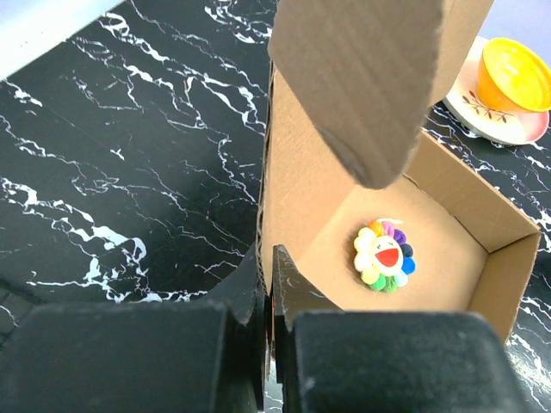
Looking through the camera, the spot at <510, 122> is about 0.498 meters away.
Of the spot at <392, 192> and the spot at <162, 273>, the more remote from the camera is the spot at <392, 192>.
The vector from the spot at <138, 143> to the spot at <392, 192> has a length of 0.286 meters.
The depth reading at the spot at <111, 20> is 0.383 meters.
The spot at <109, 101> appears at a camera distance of 0.343 meters.
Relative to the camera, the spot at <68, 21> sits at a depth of 0.363 meters.
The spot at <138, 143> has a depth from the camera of 0.334 meters.
